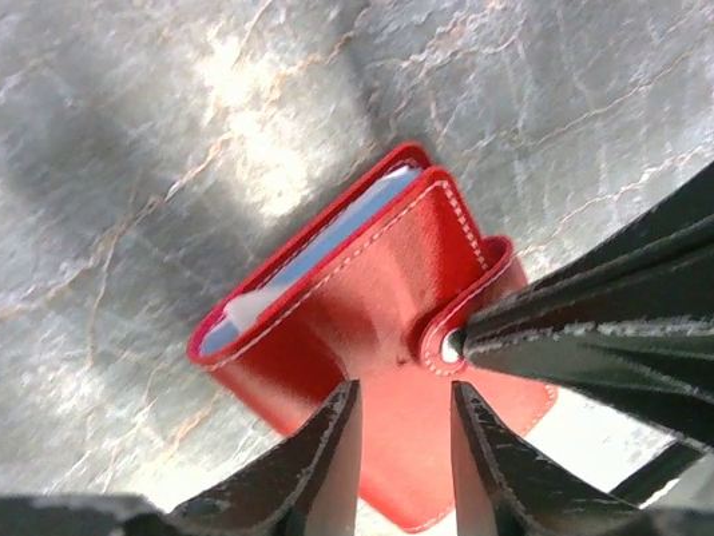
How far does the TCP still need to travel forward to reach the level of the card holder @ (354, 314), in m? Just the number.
0.013
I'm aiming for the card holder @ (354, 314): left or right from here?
left
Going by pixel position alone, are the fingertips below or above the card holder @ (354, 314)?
below
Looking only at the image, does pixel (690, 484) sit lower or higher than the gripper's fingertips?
lower
